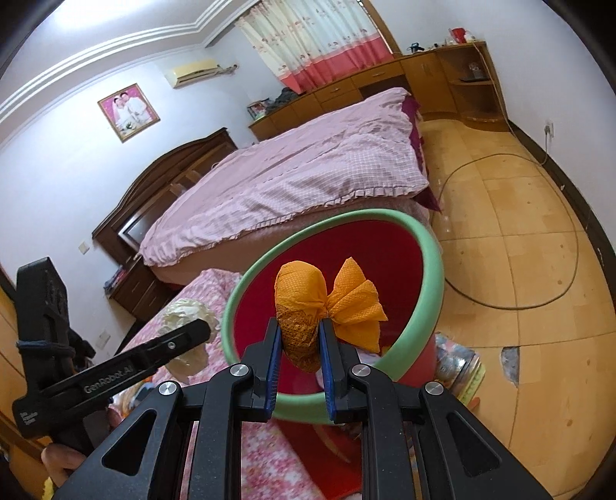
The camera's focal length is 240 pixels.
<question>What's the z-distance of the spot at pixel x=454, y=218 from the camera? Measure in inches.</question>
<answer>Roughly 38.0 inches.</answer>
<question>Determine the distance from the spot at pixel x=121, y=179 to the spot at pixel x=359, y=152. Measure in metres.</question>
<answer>~2.258 metres</answer>
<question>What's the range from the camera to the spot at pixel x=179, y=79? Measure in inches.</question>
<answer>Approximately 77.2 inches.</answer>
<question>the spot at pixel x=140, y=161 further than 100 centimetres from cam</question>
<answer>yes</answer>
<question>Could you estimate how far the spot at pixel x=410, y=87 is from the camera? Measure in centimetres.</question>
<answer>Estimated at 184.1 centimetres.</answer>
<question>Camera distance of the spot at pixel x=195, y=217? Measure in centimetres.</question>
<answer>131.1 centimetres or so.</answer>
